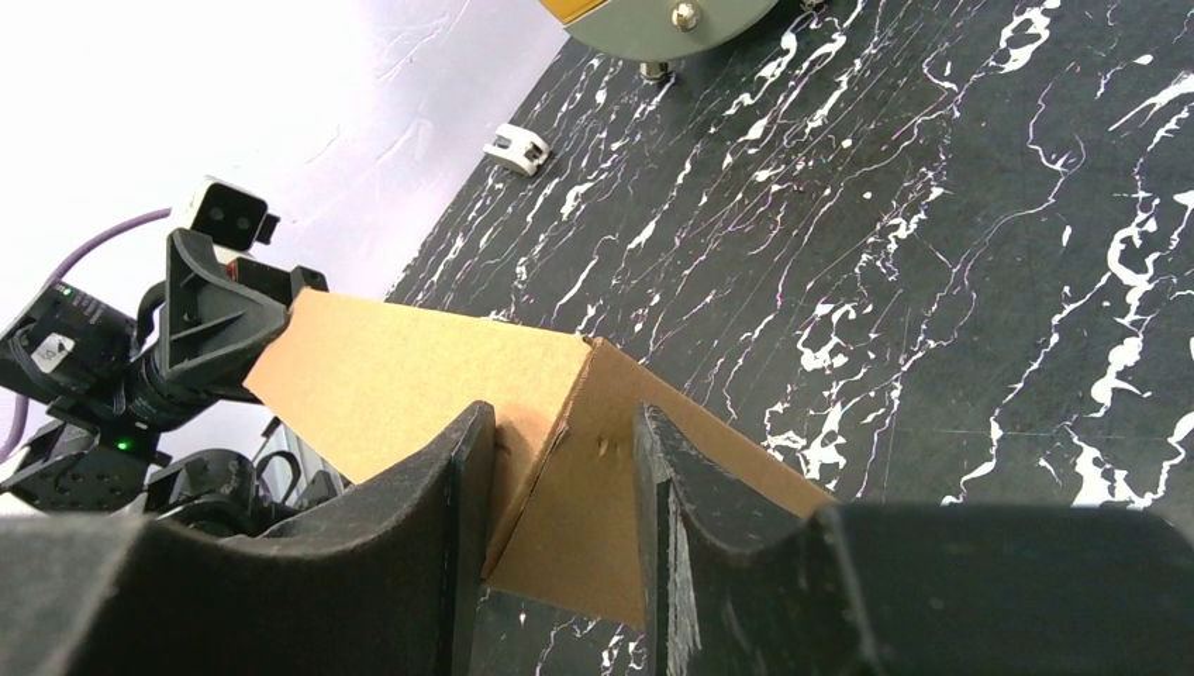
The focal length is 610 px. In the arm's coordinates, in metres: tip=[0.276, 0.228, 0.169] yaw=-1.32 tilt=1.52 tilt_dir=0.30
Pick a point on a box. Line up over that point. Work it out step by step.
Box: pixel (371, 372)
Going straight down, the gripper lands at: (566, 416)
Offset right in the picture ≈ -0.064 m
Offset up in the picture ≈ 0.031 m
Picture right, in the arm's axes = (cos(yaw), sin(yaw)) = (cos(-1.32), sin(-1.32)) = (0.248, -0.969)
Picture up, in the arm's axes = (-sin(yaw), cos(yaw)) = (0.969, 0.248)
Move = offset right * picture right + offset up * picture up = -0.064 * (0.248, -0.969) + 0.031 * (0.969, 0.248) = (0.014, 0.070) m
Goal = tip + move = (0.276, 0.228) + (0.014, 0.070) = (0.290, 0.298) m
Distance to move = sqrt(0.014^2 + 0.070^2) = 0.071 m
Lined up to begin with (within 0.02 m)? 0.071 >= 0.02, so no
